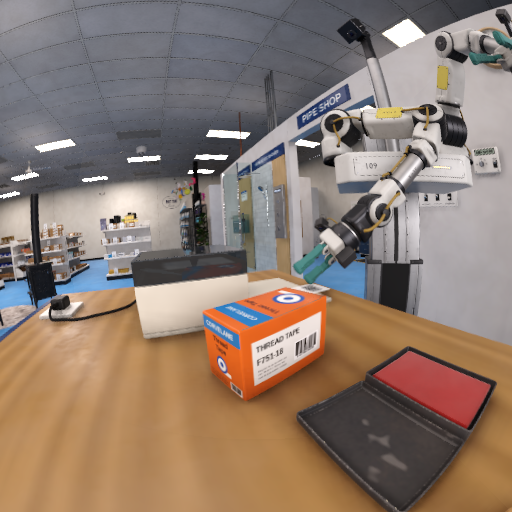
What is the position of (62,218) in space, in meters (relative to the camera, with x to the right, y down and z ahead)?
(-9.399, -1.822, 8.508)

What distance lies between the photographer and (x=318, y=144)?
22.973 ft

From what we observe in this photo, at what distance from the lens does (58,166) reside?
5542 millimetres

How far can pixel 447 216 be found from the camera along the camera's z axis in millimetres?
1100

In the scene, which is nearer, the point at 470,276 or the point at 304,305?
the point at 304,305

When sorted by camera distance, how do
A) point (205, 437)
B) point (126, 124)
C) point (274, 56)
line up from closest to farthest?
point (205, 437)
point (274, 56)
point (126, 124)

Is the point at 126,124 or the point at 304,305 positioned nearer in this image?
the point at 304,305

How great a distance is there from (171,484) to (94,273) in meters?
7.523

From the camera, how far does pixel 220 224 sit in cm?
734.4

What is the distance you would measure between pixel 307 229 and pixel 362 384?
269.25 inches

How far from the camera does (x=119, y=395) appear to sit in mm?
165

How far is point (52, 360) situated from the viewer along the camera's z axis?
196mm

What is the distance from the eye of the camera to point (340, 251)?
425mm

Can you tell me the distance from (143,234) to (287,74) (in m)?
4.818

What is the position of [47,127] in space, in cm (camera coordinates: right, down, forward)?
(-461.9, -284.7, 311.9)

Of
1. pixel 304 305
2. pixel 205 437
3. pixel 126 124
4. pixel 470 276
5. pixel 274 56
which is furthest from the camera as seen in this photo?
pixel 126 124

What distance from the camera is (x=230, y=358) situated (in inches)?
6.96

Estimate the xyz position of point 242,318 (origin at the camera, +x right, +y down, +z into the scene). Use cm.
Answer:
(-1.1, 5.1, 18.5)

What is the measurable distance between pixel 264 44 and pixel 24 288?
745.7cm

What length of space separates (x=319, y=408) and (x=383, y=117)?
2.091ft

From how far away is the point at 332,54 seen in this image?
2485 mm

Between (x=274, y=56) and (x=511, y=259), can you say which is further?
(x=274, y=56)

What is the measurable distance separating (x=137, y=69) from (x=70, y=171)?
6.430 m
